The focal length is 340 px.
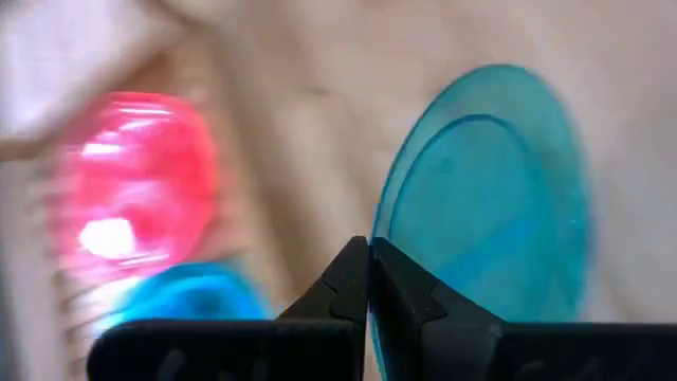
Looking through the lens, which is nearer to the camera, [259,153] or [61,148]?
[259,153]

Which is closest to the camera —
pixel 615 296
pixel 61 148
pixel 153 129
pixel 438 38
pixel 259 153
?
pixel 615 296

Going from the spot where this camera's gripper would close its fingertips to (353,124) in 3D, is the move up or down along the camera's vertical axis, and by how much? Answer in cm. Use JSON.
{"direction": "up", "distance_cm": 6.7}

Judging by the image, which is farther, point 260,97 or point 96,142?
point 96,142

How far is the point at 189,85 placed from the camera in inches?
11.45

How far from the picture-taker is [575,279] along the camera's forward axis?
0.186 m

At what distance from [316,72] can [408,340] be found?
0.223 m

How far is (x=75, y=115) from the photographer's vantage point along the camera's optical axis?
1.042 ft

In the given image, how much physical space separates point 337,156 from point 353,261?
163 millimetres

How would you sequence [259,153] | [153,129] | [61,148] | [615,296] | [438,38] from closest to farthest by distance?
[615,296]
[438,38]
[259,153]
[153,129]
[61,148]

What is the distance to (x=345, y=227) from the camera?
235 millimetres

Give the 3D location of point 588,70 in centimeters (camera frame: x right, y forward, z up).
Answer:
(14.2, 19.4, 7.0)

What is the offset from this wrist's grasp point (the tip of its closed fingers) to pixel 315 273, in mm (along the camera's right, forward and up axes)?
(-28, 129, -37)

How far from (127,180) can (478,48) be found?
0.990 feet

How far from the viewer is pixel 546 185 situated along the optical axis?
7.57 inches

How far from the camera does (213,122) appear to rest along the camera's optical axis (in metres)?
0.279

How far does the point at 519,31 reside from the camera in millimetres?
208

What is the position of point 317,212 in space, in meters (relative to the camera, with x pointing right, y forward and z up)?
(-0.016, 0.242, -0.013)

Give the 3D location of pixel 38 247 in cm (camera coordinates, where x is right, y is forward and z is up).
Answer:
(-29.7, 33.4, -5.3)

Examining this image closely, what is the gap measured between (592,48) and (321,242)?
0.202 meters

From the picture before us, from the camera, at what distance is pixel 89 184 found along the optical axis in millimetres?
318

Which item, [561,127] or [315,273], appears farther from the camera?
[315,273]

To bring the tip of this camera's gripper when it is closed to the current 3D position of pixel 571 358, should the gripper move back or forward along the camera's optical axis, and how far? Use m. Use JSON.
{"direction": "back", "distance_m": 0.074}

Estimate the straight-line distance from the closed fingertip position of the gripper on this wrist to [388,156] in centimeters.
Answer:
12.9

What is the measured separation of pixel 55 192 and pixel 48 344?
0.469 feet

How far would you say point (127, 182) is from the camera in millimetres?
303

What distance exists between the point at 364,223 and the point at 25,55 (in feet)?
1.387
